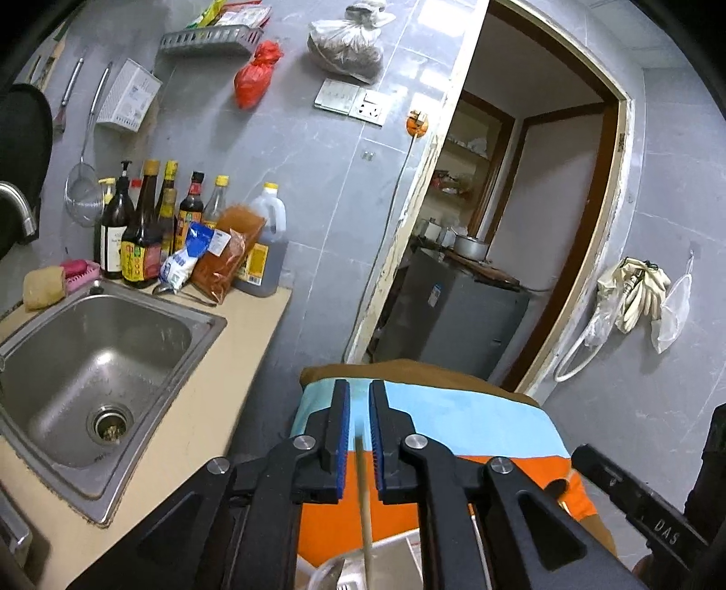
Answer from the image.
Tell me how far into the scene the spot at 570,242 sits, measured from the camera. (Unit: mm) No need to be exact. Write numbers in words. One thousand ten millimetres
Give me the depth of the spot at 179,231. (Unit: mm) No need to be exact. Write numbers in words. Five hundred forty-nine millimetres
Estimate the distance between the camera and the spot at 405,336. (Unit: mm) No need to be exact. Write numbers in words. One thousand four hundred sixty-one millimetres
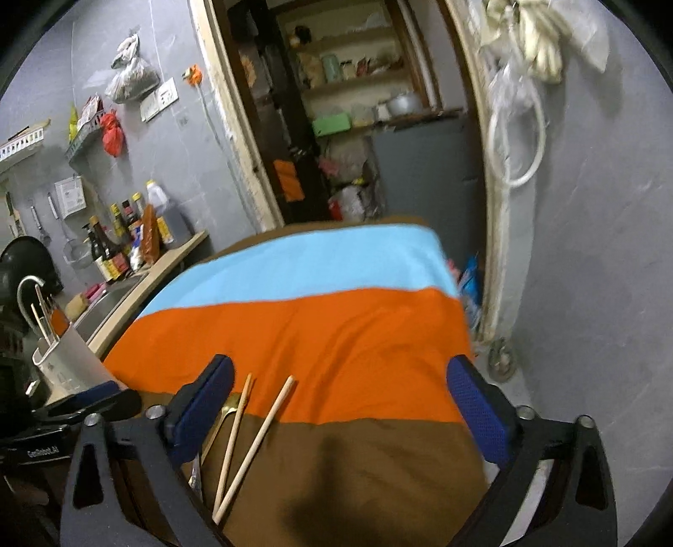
Tell me how far into the scene the spot at 267,469 sits, measured from the camera. (Unit: mm) No need to be exact. Write numbers in words. One hundred forty-six millimetres
Give me the depth of the spot at 321,195. (Unit: mm) No need to be exact. Write numbers in words. One thousand five hundred thirty-four millimetres
Estimate the distance between the camera and the spot at 209,249. (Unit: mm) No need to be exact. Write numbers in words. Eight hundred thirty-six millimetres
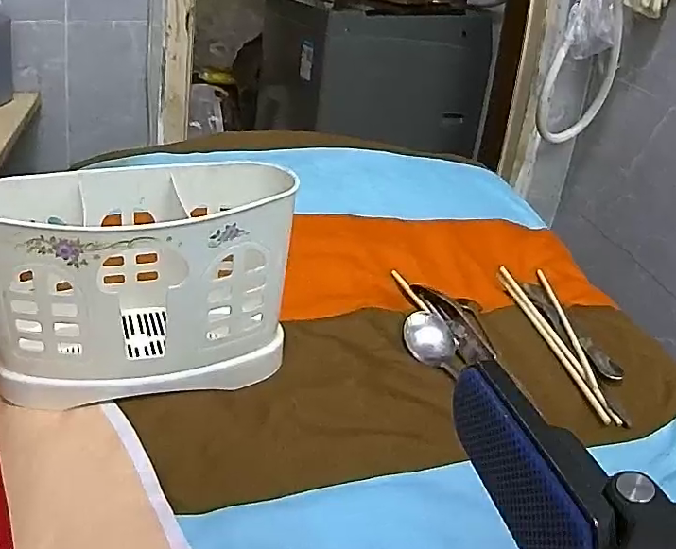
Tell me how far into the scene the spot at 162,101 sits, measured from the camera. (Unit: mm) No need to be exact. Write numbers in words. Nine hundred millimetres
Give me the depth of the spot at 22,548. (Unit: mm) No need to be exact. Write numbers in words. Two hundred twenty-six millimetres
Estimate the distance between the camera and the spot at 260,42. (Unit: mm) No need to be exact. Write numbers in words. One thousand seven hundred seventy-six millimetres
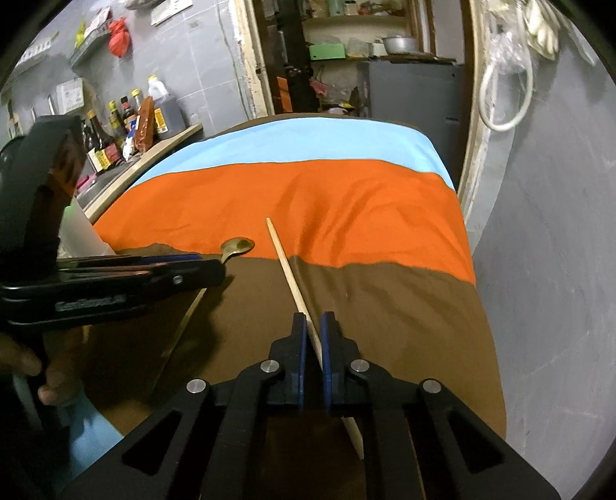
Tell me how far into the scene the spot at 388,143 sits, measured from the camera. (Unit: mm) No need to be exact. Write numbers in words. Two hundred ninety millimetres
Give me the depth of the spot at 429,93. (Unit: mm) No need to be exact. Write numbers in words. Seven hundred forty-one millimetres
Estimate the distance between the camera and the spot at 387,357. (Unit: mm) No need to be exact. Write numbers in words. One hundred thirteen millimetres
